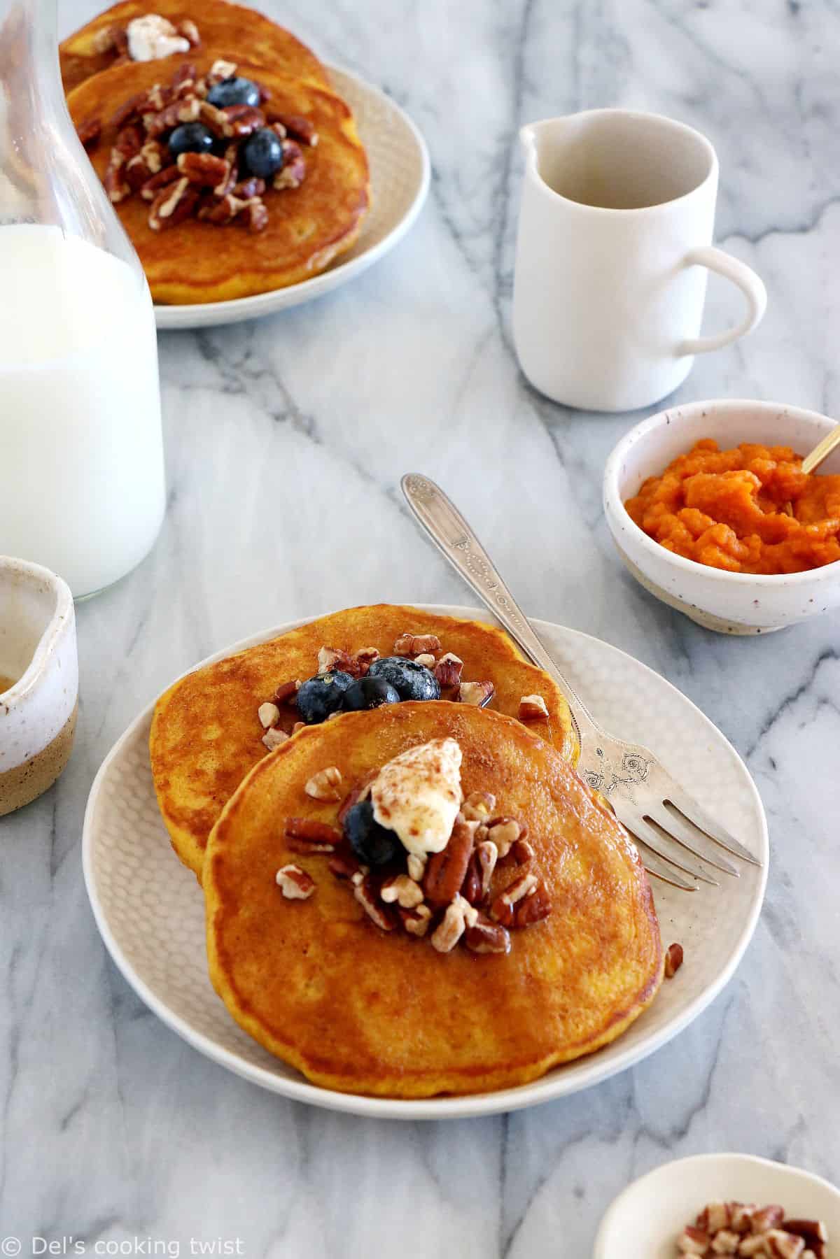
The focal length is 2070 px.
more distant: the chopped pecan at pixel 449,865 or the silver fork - The silver fork
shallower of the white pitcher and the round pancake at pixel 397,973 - The round pancake
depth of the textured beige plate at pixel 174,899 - 25 inches
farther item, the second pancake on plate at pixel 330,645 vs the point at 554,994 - The second pancake on plate at pixel 330,645
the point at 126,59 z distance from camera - 37 inches
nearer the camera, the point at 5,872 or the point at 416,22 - The point at 5,872
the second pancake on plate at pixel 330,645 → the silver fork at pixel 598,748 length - 4 inches
